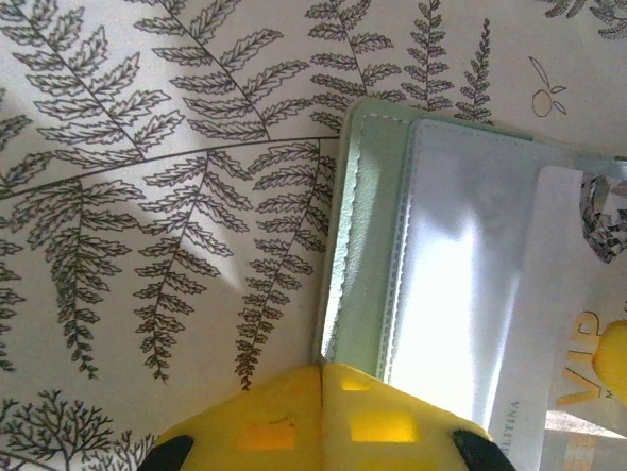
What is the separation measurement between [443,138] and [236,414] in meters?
0.073

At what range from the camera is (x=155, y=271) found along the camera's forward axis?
7.9 cm

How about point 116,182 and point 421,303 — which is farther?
point 421,303

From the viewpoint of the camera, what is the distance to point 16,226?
0.224 ft

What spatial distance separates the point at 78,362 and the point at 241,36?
0.069 meters

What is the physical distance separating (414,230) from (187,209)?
0.166 ft

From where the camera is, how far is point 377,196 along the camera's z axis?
0.304 feet

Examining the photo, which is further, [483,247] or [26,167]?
[483,247]

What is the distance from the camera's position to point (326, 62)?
0.295ft

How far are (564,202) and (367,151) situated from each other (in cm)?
5.8

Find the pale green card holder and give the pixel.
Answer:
(367, 247)

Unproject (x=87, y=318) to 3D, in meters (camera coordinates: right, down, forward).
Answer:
(-0.041, 0.015, 0.074)

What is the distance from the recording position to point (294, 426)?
0.220 feet

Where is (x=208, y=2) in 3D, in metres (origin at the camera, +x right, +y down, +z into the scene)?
(-0.020, -0.044, 0.078)

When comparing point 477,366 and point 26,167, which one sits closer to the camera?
point 26,167

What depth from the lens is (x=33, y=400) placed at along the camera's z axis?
72 mm

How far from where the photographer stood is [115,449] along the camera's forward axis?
78 mm

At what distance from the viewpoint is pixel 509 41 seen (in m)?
0.113
